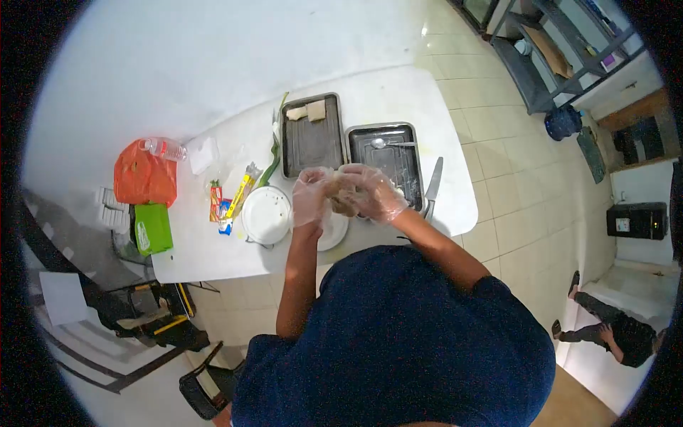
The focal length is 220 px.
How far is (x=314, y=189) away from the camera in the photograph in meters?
0.419

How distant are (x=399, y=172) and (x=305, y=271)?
52.3 cm

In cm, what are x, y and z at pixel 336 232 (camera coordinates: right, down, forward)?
(-6.0, 6.7, 75.2)

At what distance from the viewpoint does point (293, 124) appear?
830mm

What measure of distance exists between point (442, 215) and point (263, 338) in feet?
2.225

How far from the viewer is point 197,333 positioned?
1540 millimetres

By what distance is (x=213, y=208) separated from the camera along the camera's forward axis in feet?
2.828

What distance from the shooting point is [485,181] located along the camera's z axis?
4.616 ft

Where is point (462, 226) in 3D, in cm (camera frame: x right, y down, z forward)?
(40.0, 5.2, 73.6)

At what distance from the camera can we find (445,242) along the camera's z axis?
0.421m

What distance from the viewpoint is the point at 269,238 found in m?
0.813

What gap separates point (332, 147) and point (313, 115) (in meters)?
0.166

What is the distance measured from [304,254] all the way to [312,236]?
0.038 m

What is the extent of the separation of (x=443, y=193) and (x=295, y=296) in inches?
23.93

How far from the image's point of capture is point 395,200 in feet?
1.427

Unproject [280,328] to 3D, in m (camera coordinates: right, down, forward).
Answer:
(-0.158, 0.246, 0.401)

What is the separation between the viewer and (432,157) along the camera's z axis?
76.2 centimetres

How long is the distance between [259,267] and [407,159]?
730 millimetres

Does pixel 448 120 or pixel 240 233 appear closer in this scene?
pixel 448 120
